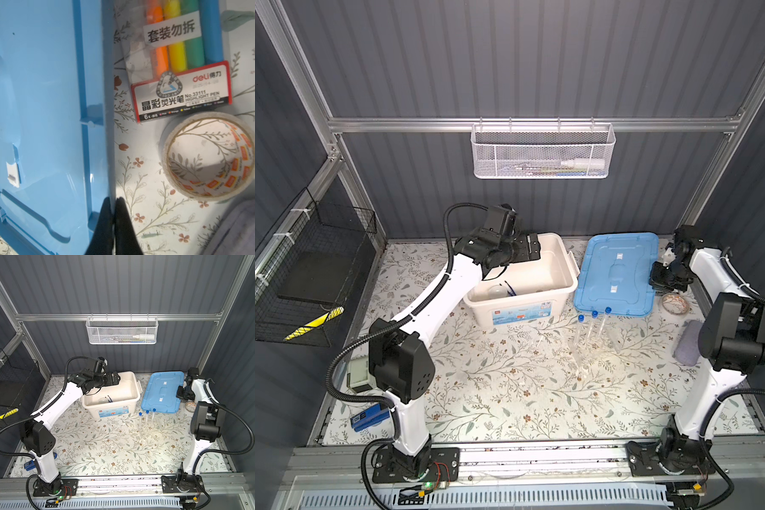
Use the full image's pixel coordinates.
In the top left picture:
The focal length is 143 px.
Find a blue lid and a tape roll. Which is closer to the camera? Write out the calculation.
Blue lid: at (29, 110), depth ~ 11.6 cm
Tape roll: at (209, 154), depth ~ 16.5 cm
Compare the depths: 11.6 < 16.5
Answer: blue lid
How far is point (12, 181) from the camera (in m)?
0.167
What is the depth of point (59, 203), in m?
0.128
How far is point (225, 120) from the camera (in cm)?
13.4
